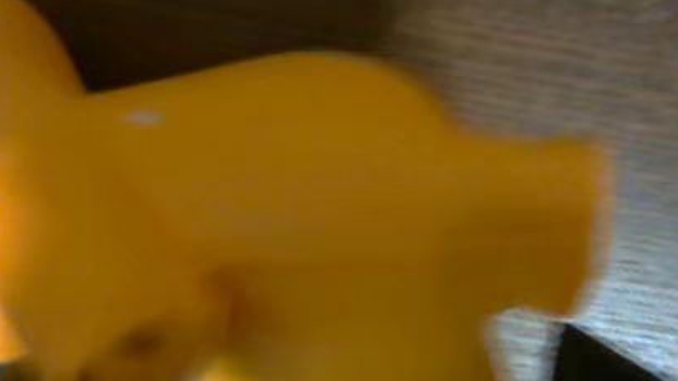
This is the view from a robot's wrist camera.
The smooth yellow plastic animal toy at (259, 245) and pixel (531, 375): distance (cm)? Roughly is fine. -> about 10 cm
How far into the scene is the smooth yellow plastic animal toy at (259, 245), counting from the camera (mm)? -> about 76 mm
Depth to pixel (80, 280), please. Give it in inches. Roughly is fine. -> about 3 in
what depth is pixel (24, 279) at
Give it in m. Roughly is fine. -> about 0.07 m
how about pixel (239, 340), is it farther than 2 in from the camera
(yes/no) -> yes
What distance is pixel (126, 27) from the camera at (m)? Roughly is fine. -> about 0.12 m
